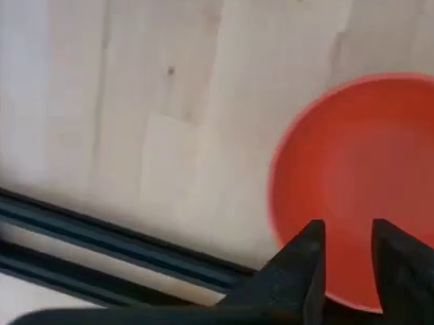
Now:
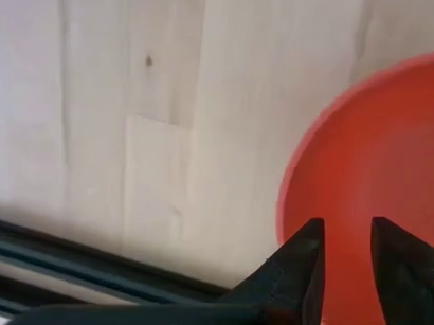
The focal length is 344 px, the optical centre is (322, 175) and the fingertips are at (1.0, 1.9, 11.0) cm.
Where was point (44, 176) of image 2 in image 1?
[74, 162]
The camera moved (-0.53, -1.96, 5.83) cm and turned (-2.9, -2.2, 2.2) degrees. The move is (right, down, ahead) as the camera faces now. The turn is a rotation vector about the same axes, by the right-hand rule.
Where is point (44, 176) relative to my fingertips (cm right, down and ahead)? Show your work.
In image 1: (74, 162)
Lens distortion: small
With the camera's turn undone = (74, 162) rotated by (2.9, 2.2, -2.2) degrees = (92, 154)
Parallax in x = 92 - 44 = 48 px
Pixels from centre = 92 - 322 = -230 px
Depth = (focal length · move right - pixels from centre · move ahead) / parallax = (344 · (-0.53) - (-230) · 5.83) / 48 = (-182.32 - (-1340.9)) / 48 = 1158.58 / 48 = 24.1 cm
Right of the camera ≈ -19.7 cm
Down from the camera ≈ 0.1 cm
Offset = (right, down, depth) - fingertips = (-19.7, 0.1, 24.1) - (1.0, 1.9, 11.0) = (-20.7, -1.8, 13.1) cm
Between the fingers? no
